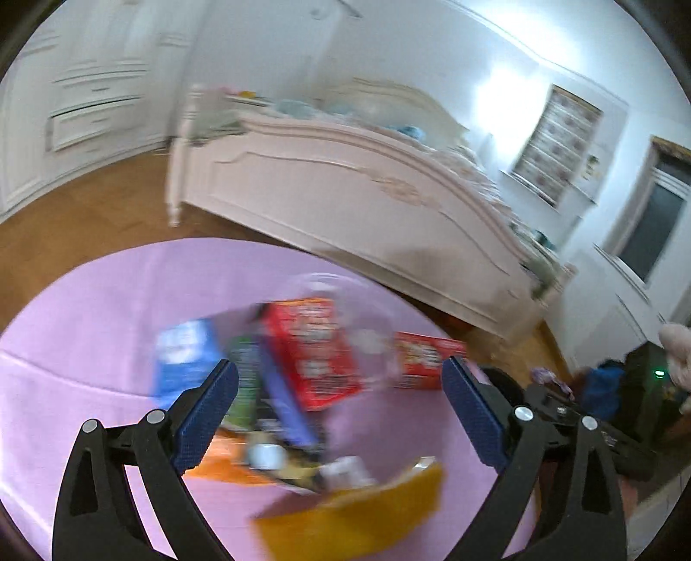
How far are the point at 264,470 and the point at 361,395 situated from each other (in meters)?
0.12

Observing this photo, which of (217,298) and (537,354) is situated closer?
(217,298)

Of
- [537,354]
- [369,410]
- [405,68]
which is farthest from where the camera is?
[405,68]

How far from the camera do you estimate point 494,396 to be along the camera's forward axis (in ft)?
0.24

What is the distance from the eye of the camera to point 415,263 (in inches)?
43.21

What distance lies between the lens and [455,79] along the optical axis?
6.606ft

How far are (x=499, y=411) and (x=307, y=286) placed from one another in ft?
0.82

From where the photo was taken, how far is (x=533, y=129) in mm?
1993

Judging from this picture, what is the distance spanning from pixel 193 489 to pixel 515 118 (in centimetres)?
348.0

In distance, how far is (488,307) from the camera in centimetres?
115.8

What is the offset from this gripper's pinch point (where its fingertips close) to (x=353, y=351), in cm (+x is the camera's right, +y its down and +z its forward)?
(1.4, 2.9, 13.0)

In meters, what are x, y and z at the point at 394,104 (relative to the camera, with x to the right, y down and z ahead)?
(0.591, -1.962, 2.297)

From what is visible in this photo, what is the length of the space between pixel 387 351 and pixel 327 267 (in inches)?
5.15

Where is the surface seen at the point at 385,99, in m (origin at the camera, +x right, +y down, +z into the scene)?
(0.490, -2.015, 2.288)

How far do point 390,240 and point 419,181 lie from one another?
27.4 centimetres

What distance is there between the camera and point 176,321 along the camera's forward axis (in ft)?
0.66

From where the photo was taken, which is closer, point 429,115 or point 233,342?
point 233,342

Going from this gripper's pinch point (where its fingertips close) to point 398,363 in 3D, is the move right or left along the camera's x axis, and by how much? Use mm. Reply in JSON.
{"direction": "right", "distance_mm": 55}

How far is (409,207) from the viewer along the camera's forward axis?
0.96 meters

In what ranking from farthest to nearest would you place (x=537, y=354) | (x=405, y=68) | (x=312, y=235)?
(x=405, y=68) > (x=537, y=354) > (x=312, y=235)

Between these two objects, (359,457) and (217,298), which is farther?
(217,298)

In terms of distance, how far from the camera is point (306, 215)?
3.442ft

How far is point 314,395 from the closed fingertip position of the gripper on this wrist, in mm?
64

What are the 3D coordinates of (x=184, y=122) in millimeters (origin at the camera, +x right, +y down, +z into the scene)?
(-647, -695, 812)

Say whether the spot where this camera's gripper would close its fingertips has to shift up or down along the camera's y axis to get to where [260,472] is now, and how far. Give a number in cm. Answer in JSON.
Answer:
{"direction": "down", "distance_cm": 8.0}

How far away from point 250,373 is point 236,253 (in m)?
0.16

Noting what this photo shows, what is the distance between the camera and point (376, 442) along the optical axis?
0.20 metres
